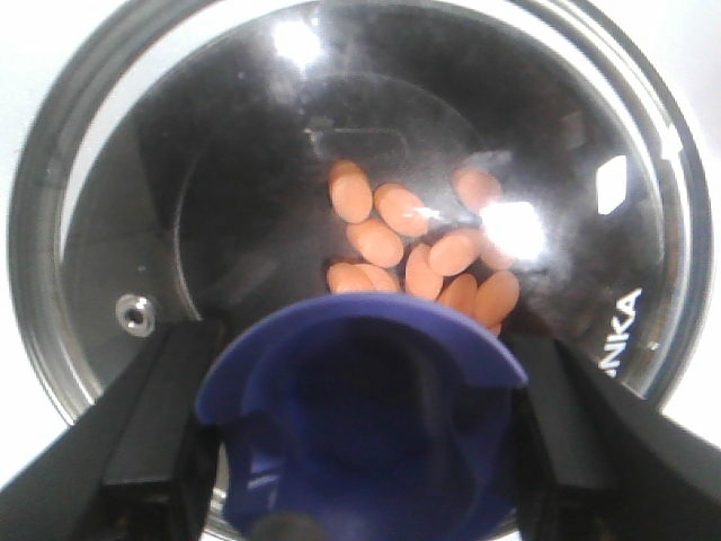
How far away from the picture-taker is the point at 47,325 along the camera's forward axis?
0.195 metres

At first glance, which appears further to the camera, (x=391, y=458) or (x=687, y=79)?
(x=687, y=79)

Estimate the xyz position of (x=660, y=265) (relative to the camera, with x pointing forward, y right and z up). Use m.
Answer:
(0.231, 0.124, -0.008)

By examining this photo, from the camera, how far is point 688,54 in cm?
24.2

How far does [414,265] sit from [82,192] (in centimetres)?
13.3

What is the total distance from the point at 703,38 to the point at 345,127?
0.161m

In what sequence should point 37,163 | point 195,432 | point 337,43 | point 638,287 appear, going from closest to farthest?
point 195,432
point 37,163
point 337,43
point 638,287

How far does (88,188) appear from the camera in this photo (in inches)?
8.03

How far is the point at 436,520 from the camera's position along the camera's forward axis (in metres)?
0.092

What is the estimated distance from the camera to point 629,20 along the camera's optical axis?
236 mm

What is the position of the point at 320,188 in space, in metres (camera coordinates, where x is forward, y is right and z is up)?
(0.231, -0.017, 0.024)

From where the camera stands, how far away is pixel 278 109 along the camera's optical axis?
220 mm

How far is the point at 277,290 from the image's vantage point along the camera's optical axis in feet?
0.781

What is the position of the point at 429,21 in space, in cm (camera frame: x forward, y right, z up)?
(21.3, 2.6, 8.6)

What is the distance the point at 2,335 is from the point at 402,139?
187 mm

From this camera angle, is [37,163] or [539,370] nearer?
[539,370]

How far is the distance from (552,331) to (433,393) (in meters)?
0.169

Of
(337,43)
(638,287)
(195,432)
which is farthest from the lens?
(638,287)

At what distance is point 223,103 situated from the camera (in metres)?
0.217

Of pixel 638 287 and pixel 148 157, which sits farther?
pixel 638 287

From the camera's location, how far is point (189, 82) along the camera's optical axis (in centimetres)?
21.2

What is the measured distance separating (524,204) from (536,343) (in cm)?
14.6

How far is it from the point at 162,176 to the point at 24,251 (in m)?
0.055
